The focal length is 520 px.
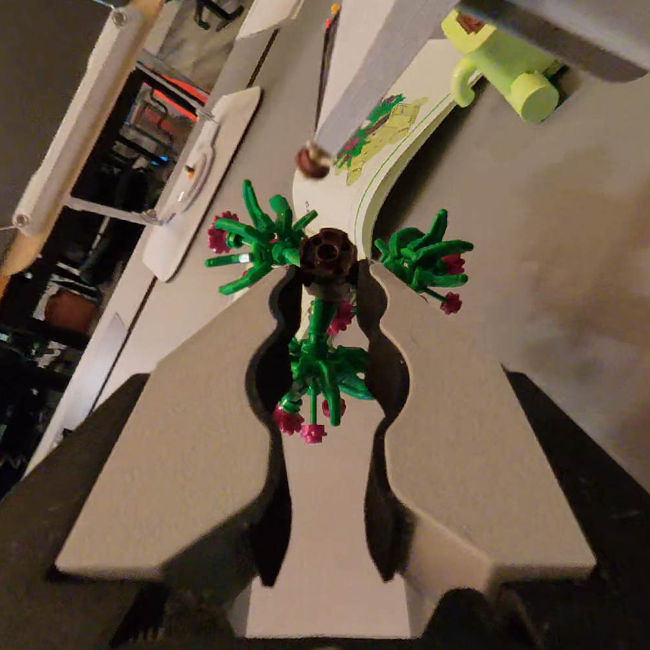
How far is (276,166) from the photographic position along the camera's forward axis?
1.411 feet

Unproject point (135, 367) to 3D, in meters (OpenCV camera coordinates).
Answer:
(-0.187, 0.041, 0.527)

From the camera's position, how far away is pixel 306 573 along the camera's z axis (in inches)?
8.92

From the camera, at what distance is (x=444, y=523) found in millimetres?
69

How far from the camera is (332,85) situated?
0.317 feet

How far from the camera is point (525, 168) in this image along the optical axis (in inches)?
8.36

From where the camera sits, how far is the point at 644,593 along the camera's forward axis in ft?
0.20

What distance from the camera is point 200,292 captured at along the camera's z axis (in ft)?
1.51

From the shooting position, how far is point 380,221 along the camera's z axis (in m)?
0.28

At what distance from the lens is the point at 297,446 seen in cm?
26.6
